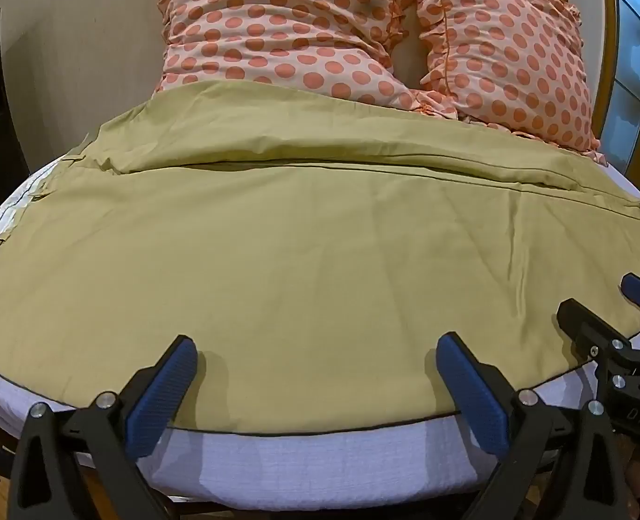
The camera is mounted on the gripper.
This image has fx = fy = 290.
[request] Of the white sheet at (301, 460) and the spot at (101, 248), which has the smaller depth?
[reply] I'd say the white sheet at (301, 460).
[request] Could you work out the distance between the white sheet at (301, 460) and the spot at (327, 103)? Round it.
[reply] About 16 in.
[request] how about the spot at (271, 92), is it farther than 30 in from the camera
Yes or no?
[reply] no
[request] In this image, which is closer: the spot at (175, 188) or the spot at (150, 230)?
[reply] It's the spot at (150, 230).
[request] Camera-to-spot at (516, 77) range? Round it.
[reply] 13 in from the camera.
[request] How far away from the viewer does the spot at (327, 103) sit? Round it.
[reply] Around 14 in.
